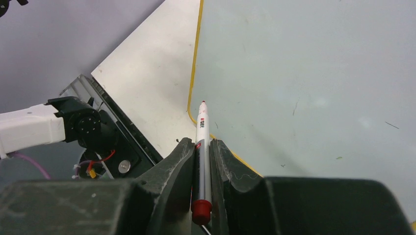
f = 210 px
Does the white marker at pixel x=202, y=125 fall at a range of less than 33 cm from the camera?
yep

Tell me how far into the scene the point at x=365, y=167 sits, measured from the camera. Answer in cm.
22.1 cm

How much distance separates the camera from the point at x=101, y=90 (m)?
0.599 m

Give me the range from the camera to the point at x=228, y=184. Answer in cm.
6.8 cm

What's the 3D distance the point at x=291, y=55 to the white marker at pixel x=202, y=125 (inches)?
5.9 in

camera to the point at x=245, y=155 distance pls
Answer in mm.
353 mm

